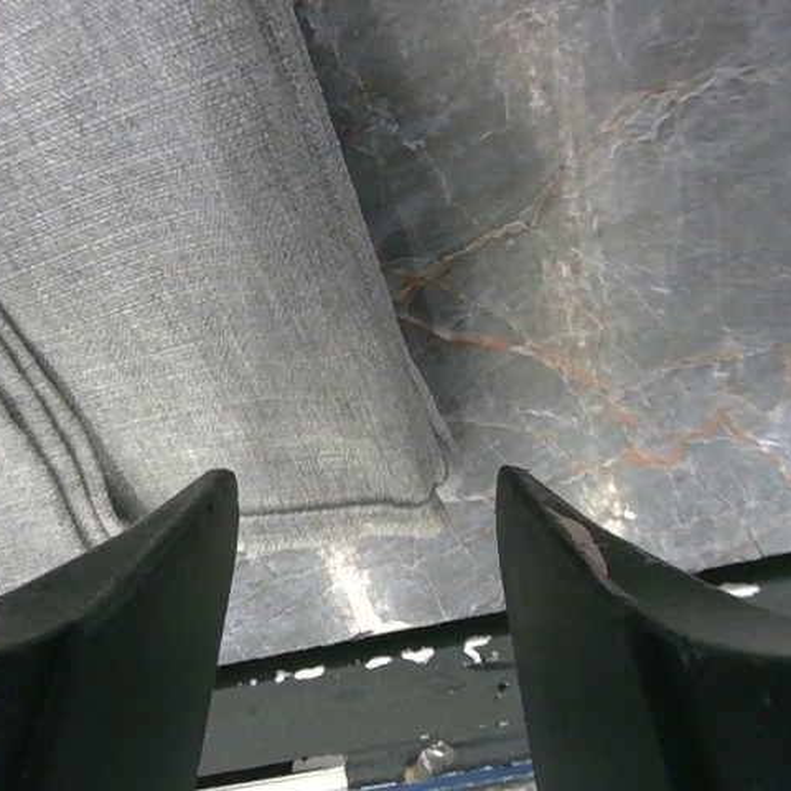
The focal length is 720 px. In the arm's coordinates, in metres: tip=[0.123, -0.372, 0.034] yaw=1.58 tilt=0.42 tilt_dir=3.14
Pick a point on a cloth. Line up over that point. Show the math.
Cloth: pixel (28, 304)
Where the gripper would land: (363, 421)
Error right in the picture ≈ -0.075 m
Error up in the picture ≈ 0.032 m
Picture right, in the arm's axes = (cos(yaw), sin(yaw)) = (cos(1.58), sin(1.58)) = (-0.009, 1.000)
Picture up, in the arm's axes = (-sin(yaw), cos(yaw)) = (-1.000, -0.009)
Move = error right · picture right + error up · picture up = -0.075 · (-0.009, 1.000) + 0.032 · (-1.000, -0.009) = (-0.031, -0.075) m
Goal = tip + move = (0.123, -0.372) + (-0.031, -0.075) = (0.092, -0.447) m
Distance to move = √((-0.031)² + (-0.075)²) = 0.081 m
Already lined up (within 0.02 m)? 0.081 ≥ 0.02, so no
